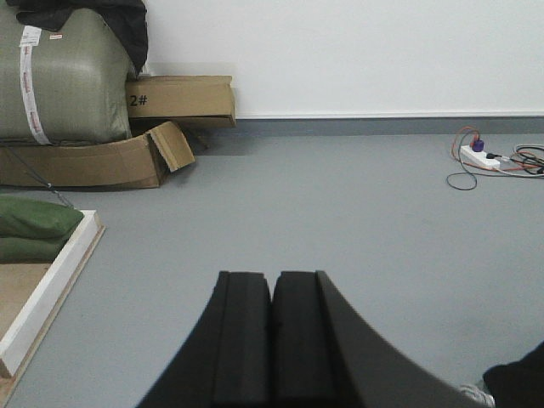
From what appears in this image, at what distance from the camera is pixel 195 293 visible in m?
1.364

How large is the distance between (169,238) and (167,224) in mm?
91

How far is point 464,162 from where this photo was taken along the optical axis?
2.083m

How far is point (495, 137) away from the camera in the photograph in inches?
91.14

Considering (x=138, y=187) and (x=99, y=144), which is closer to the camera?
(x=99, y=144)

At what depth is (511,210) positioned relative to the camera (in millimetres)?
1740

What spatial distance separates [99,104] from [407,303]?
1376mm

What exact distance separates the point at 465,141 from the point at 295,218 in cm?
114.1

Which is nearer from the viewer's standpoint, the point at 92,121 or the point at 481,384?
the point at 481,384

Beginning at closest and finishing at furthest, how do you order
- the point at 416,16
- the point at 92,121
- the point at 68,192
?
the point at 92,121 < the point at 68,192 < the point at 416,16

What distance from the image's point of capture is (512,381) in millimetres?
890

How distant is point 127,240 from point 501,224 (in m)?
1.440

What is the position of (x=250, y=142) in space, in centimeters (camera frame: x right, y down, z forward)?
(-11.3, -26.4, 231.8)

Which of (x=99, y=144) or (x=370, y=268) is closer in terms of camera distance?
(x=370, y=268)

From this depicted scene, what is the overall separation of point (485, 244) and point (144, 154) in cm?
140.3

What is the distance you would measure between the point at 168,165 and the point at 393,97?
1.237 metres

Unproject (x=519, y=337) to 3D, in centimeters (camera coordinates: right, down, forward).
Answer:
(70.3, 41.8, 120.4)

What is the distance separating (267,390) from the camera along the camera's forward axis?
85mm

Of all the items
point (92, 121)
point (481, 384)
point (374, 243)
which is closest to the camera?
point (481, 384)

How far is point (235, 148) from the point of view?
7.421 ft

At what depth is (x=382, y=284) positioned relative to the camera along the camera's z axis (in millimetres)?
1391

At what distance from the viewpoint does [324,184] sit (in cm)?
193.4

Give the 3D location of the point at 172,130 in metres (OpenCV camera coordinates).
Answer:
(-0.463, -0.281, 1.982)
